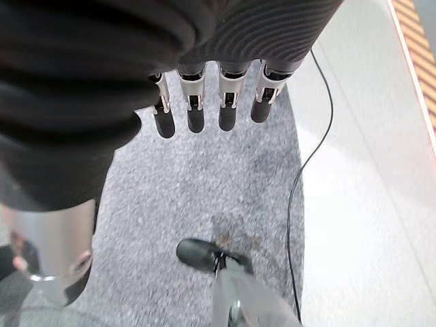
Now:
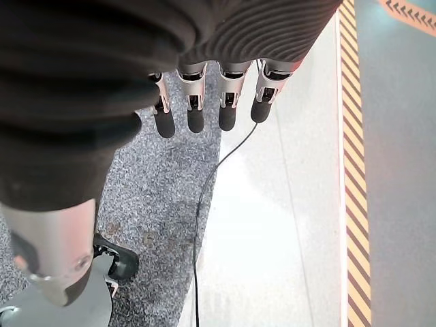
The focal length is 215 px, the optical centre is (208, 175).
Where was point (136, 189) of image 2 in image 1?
[235, 201]
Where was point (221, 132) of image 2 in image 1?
[296, 136]
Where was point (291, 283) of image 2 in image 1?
[407, 274]
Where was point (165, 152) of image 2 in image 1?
[251, 164]
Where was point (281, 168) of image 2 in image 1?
[368, 159]
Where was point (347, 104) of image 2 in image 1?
[423, 78]
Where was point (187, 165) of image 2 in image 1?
[272, 173]
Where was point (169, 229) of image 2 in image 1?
[272, 233]
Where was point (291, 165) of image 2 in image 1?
[378, 153]
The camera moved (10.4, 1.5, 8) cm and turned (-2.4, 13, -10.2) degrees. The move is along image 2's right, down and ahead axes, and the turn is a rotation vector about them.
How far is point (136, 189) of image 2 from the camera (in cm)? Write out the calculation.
Match in image 1: (235, 201)
Lens distortion: small
Corrected for the turn = (235, 201) rotated by (2.4, -13, 10.2) degrees = (182, 192)
Parallax in x = 182 - 136 = 46 px
Pixels from centre = 182 - 208 = -26 px
Depth = (focal length · move right - pixels from centre · move ahead) / parallax = (215 · 10.4 - (-26) · 8) / 46 = (2236 - (-208)) / 46 = 2444 / 46 = 53.1 cm
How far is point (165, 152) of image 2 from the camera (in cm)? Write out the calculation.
Match in image 1: (251, 164)
Lens distortion: small
Corrected for the turn = (251, 164) rotated by (2.4, -13, 10.2) degrees = (204, 159)
Parallax in x = 204 - 165 = 39 px
Pixels from centre = 204 - 208 = -4 px
Depth = (focal length · move right - pixels from centre · move ahead) / parallax = (215 · 10.4 - (-4) · 8) / 39 = (2236 - (-32)) / 39 = 2268 / 39 = 58.2 cm
